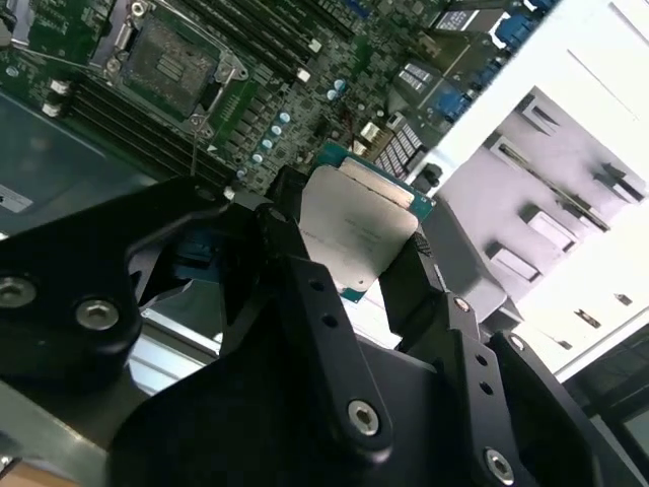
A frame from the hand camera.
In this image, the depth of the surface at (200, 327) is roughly 24.6 cm.
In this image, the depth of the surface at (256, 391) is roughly 7.0 cm.
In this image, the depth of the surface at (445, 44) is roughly 23.2 cm.
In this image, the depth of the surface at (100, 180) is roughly 30.7 cm.
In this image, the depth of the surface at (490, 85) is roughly 17.0 cm.
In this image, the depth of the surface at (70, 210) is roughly 26.3 cm.
